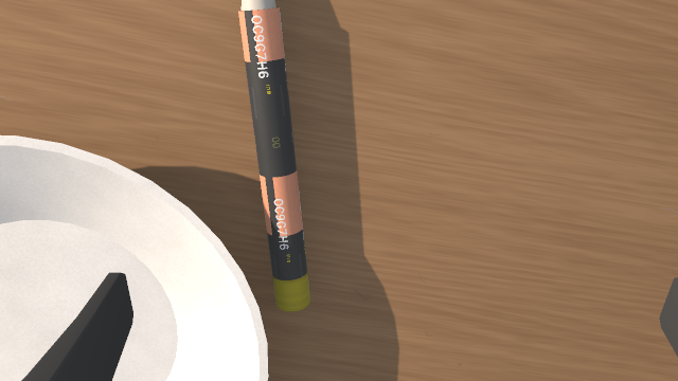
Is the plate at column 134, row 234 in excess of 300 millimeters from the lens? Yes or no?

No

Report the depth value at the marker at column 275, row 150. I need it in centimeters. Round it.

Close to 19 centimeters.

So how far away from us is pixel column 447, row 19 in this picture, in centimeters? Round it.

Its depth is about 19 centimeters.

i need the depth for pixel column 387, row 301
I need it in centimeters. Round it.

Looks like 22 centimeters.

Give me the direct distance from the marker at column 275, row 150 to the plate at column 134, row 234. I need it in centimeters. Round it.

The distance is about 6 centimeters.

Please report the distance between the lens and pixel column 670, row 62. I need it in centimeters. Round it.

Roughly 19 centimeters.

